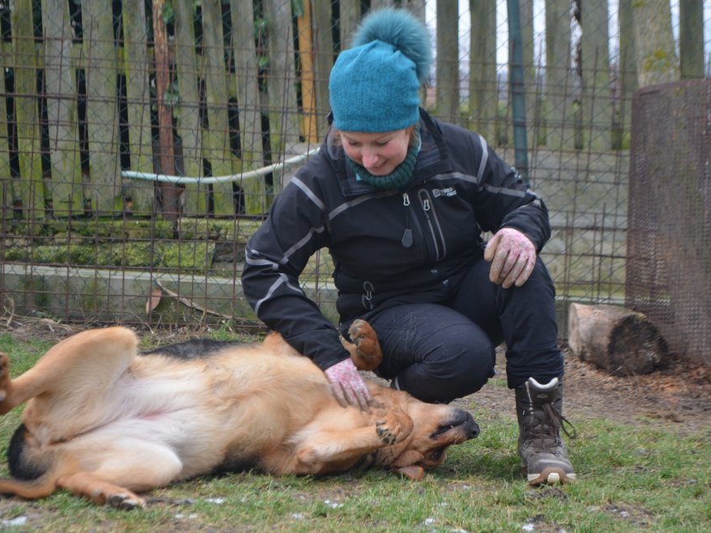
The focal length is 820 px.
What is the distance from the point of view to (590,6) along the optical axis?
24.0 ft

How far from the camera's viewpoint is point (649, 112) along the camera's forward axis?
625cm

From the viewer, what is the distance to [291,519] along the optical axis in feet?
10.3

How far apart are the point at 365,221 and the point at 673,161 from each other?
124 inches

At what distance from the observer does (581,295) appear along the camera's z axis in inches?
282

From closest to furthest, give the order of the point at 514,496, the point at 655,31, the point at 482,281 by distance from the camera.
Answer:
the point at 514,496 → the point at 482,281 → the point at 655,31

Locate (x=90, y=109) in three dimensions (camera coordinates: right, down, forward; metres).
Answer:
(-2.36, -1.40, 7.28)

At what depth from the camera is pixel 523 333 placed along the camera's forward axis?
378 cm

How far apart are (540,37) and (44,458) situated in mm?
5577

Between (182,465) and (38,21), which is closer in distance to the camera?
(182,465)

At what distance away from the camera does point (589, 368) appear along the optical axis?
6.33 meters

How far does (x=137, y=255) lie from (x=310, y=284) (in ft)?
5.18

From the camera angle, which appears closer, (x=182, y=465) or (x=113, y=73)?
(x=182, y=465)

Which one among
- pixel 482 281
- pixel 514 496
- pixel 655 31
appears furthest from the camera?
pixel 655 31

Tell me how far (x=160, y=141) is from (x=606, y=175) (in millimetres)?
4039

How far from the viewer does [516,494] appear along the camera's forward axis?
3429 mm

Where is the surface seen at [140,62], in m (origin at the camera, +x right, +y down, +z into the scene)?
(-1.86, -1.76, 7.07)

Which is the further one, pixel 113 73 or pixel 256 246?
pixel 113 73

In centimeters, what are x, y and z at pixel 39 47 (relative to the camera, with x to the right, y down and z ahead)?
(-284, -197, 734)

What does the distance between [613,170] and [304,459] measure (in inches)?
186

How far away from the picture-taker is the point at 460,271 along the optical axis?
4163mm

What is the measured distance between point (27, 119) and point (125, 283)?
177 cm

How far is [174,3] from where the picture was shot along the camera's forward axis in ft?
23.9
